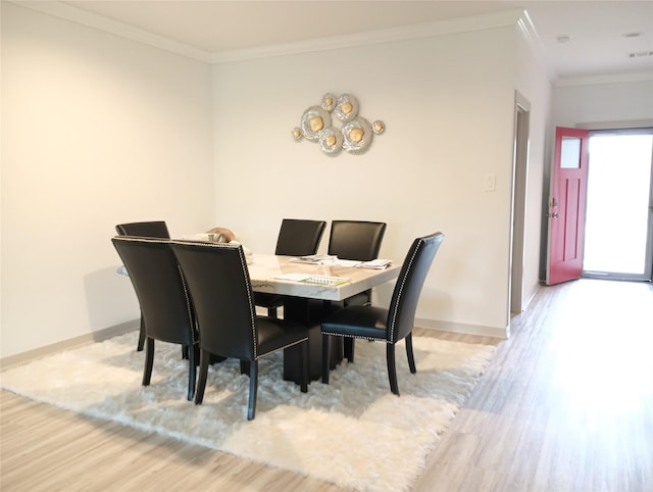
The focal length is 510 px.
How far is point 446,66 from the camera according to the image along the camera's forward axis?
13.6 ft

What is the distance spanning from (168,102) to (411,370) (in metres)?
3.29

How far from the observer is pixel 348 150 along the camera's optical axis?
464 cm

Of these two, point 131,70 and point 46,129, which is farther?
point 131,70

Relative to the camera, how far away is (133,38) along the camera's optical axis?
170 inches

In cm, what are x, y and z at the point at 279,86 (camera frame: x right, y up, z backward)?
(-46, 155, -496)

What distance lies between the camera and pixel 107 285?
4.20 m

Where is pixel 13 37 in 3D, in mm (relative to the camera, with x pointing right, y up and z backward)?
(-2094, 1397, -3418)

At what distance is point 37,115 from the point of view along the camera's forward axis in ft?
11.9

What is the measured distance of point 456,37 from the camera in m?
4.08

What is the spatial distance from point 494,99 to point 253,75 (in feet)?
7.80

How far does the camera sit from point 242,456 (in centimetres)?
230

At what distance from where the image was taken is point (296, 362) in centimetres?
309

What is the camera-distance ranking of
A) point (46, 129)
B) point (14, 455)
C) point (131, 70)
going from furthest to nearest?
point (131, 70) → point (46, 129) → point (14, 455)

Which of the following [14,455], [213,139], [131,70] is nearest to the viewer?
[14,455]

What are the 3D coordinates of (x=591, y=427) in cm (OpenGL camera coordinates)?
(134, -92, -259)

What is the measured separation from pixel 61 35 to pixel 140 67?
0.76 metres

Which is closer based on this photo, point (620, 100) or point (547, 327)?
point (547, 327)

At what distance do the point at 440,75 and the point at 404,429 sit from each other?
2.89 meters

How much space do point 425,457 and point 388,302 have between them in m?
2.45

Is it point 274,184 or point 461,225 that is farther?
point 274,184

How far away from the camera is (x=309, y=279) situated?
2811 millimetres

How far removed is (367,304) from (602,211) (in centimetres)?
498
